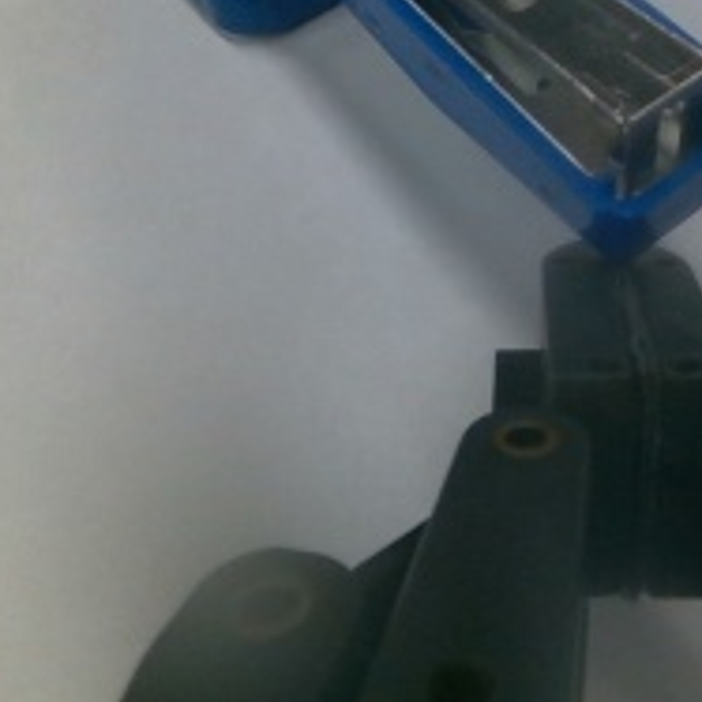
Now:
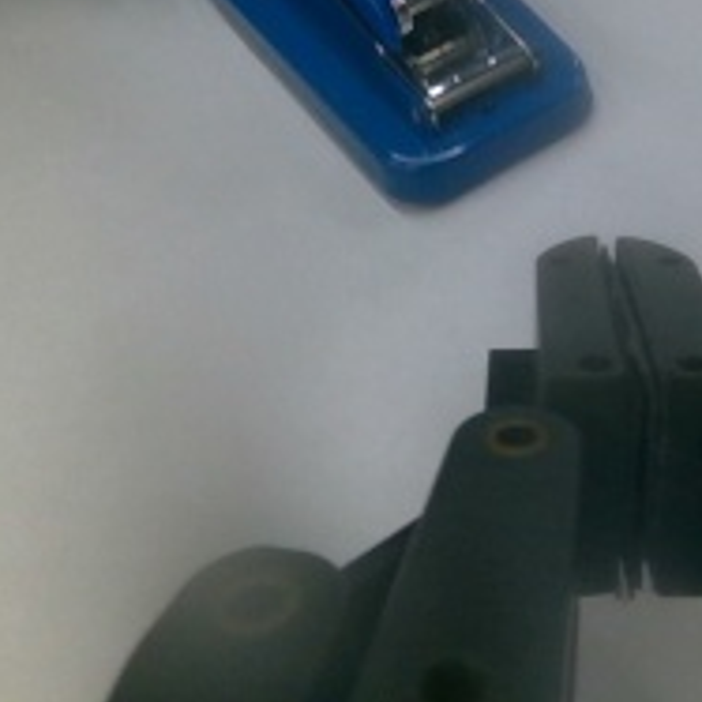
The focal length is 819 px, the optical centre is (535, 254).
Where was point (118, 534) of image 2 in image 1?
out of view
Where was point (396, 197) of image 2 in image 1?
[226, 28]
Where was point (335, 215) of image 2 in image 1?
[164, 46]
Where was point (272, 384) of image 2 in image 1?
[89, 228]
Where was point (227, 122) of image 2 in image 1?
out of view
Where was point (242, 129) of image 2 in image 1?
out of view
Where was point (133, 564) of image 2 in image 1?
out of view
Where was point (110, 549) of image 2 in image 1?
out of view
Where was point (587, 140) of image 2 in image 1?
out of view
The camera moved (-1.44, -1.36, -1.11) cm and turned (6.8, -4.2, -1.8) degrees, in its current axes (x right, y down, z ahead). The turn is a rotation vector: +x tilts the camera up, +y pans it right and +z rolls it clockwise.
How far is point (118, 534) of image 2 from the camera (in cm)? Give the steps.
Match in image 1: out of view, so can't triangulate
Estimated depth ~ 12.9 cm
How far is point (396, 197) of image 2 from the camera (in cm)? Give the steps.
Match in image 1: (226, 28)
Lens distortion: small
Without the rotation = (226, 28) rotated by (-6.8, 4.2, 1.8) degrees = (305, 126)
Disparity in x = 305 - 396 = -91 px
Pixels from centre = 305 - 535 = -230 px
Depth = (focal length * move right - pixels from centre * move ahead) / disparity = (819 * (-1.44) - (-230) * (-1.11)) / (-91) = (-1179.36 - 255.3) / (-91) = -1434.66 / (-91) = 15.8 cm
